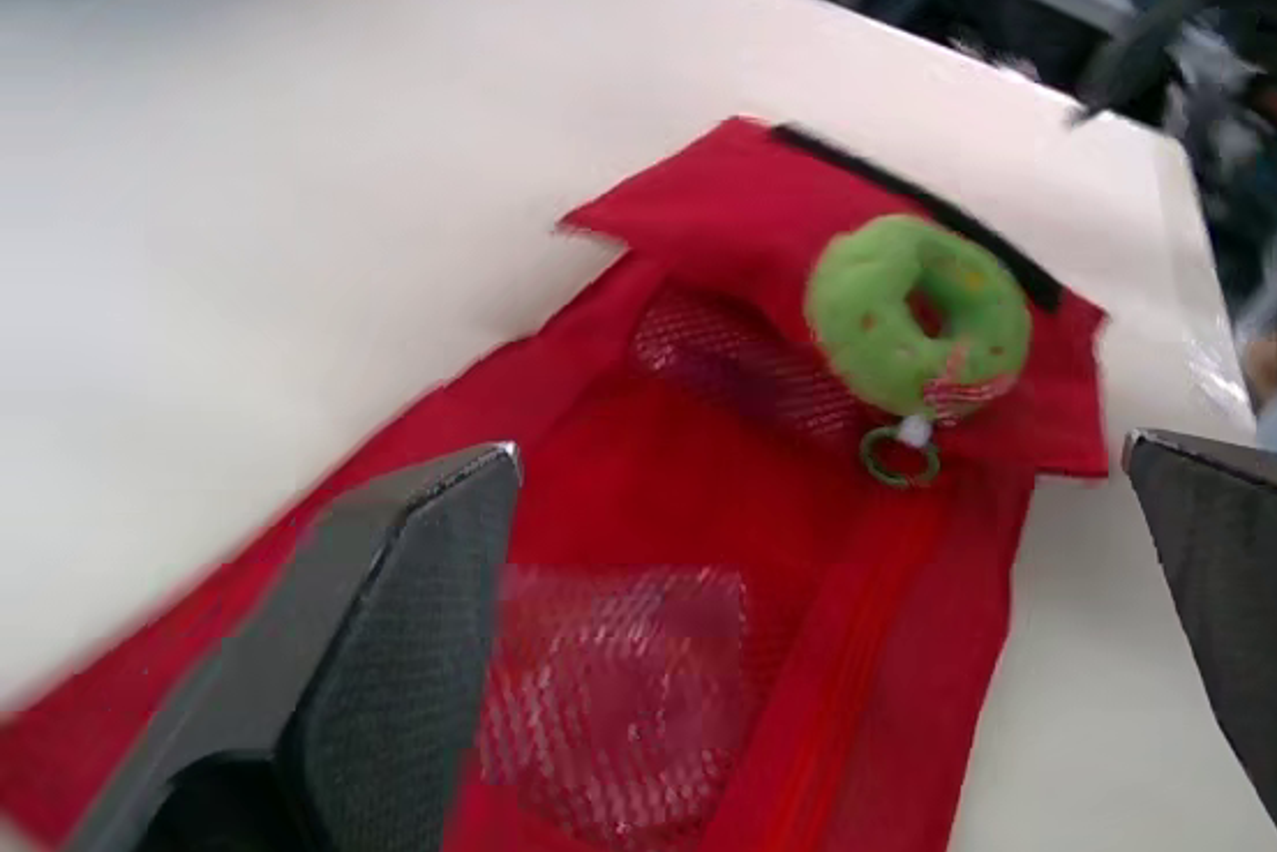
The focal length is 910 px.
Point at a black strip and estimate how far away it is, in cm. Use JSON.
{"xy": [1040, 285], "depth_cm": 29.4}
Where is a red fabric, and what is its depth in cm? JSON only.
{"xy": [717, 215], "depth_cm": 27.5}
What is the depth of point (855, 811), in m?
0.201
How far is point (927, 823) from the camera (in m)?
0.206
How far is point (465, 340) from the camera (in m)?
0.279
